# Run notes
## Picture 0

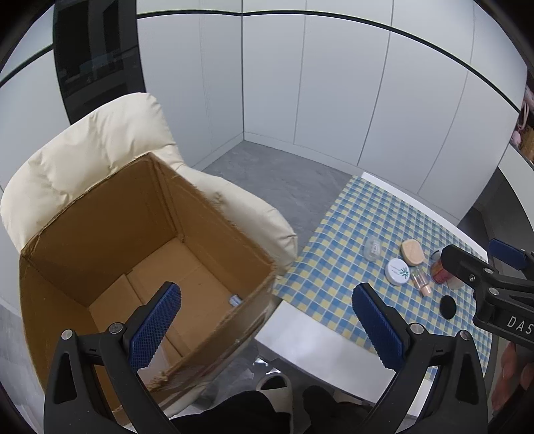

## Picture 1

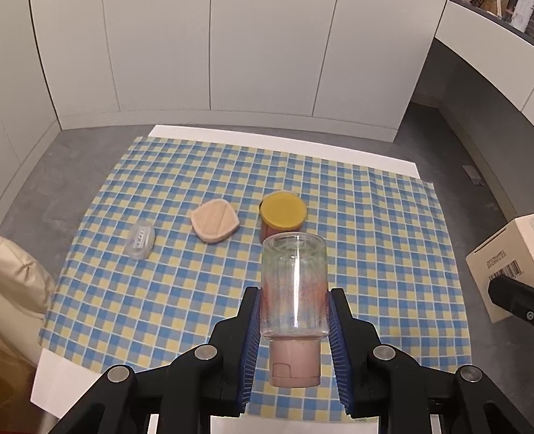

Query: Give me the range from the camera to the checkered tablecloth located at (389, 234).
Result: 41.9 cm
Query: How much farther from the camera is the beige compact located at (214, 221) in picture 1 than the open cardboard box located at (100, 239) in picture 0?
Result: 12.3 cm
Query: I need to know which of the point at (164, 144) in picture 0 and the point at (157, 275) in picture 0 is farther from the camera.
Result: The point at (164, 144) in picture 0
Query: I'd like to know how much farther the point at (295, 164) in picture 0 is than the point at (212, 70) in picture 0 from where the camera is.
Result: 42.9 cm
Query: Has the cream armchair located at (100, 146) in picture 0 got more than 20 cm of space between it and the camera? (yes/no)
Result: Yes
